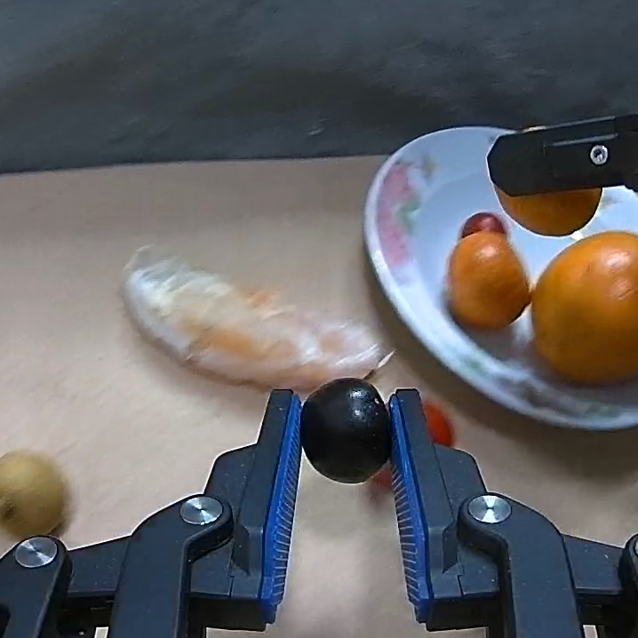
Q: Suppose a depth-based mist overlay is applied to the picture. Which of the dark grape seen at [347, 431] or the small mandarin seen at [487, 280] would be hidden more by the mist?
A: the small mandarin
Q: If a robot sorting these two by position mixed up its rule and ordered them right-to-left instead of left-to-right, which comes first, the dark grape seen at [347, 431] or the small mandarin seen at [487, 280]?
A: the small mandarin
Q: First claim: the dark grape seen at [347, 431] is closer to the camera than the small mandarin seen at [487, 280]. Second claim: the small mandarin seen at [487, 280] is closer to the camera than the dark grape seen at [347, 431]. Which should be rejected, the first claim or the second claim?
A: the second claim
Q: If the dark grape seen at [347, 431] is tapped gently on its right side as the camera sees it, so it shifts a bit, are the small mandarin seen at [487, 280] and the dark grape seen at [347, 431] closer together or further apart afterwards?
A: further apart
